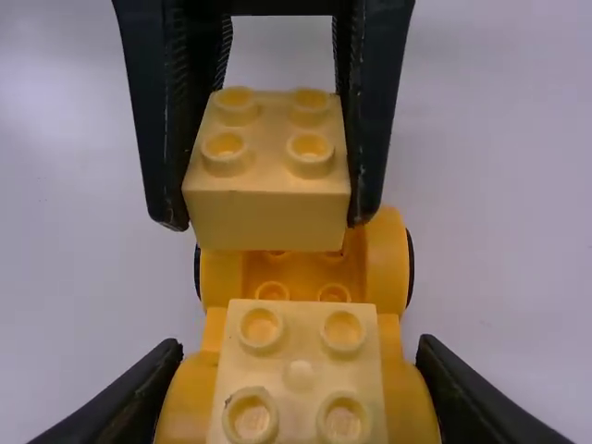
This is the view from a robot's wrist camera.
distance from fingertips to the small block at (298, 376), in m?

0.028

